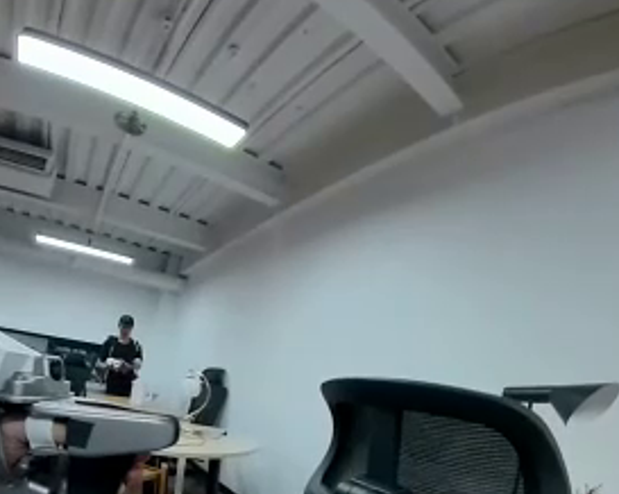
Given 40 cm, is the chair at pixel (454,449) nearer the camera than that? Format: JSON

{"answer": true}

From the camera's viewpoint, is the spot at (527,164) closer in than the spot at (359,481)? Format: JSON

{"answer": false}

The spot at (486,359) or the spot at (200,196), which one's closer? Format: JSON

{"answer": "spot at (486,359)"}

Does the spot at (366,322) appear closer to the camera than the spot at (520,492) in this picture? Format: JSON

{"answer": false}

